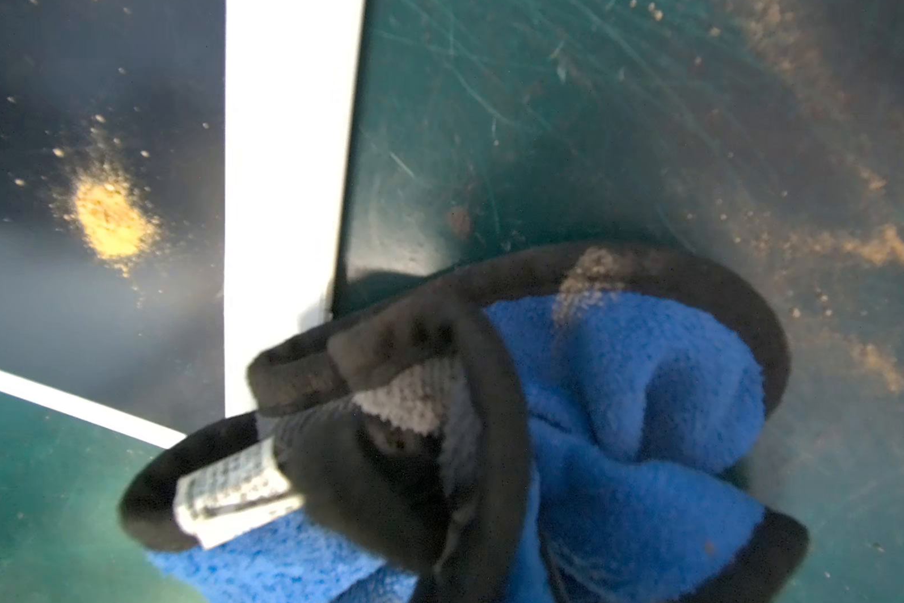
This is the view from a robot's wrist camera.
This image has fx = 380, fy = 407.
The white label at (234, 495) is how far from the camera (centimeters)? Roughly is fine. Somewhere near 8cm.
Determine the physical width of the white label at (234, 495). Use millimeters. The white label at (234, 495): about 16mm.
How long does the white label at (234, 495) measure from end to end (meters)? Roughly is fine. 0.02m.
